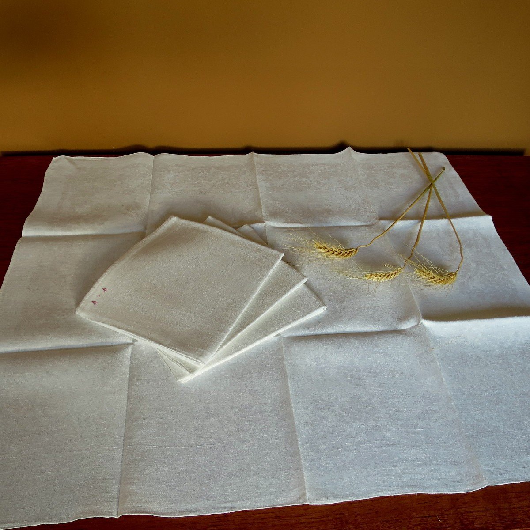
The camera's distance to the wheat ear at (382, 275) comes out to 0.934 m.
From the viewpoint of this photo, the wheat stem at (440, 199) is 1.077 m away.
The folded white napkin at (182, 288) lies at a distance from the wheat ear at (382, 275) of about 0.273 m.
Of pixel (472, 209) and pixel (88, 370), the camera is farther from pixel (472, 209).
